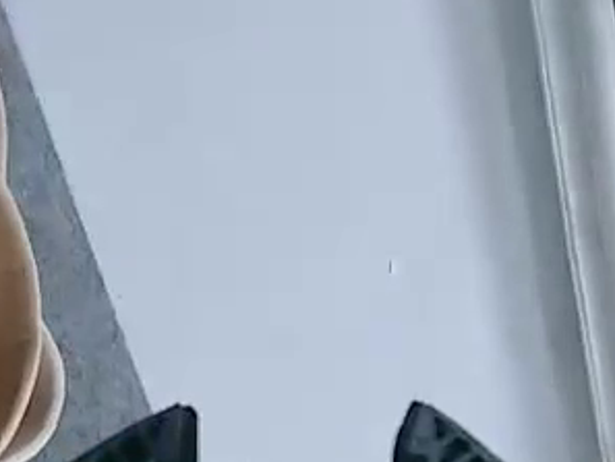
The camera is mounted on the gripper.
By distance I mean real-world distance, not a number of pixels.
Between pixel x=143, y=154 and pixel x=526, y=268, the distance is 0.188 meters.
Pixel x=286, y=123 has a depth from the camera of 0.424 meters.
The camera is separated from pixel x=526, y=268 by 0.415 meters.
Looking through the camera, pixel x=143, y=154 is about 0.453 meters away.
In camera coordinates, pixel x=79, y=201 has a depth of 0.476 meters.
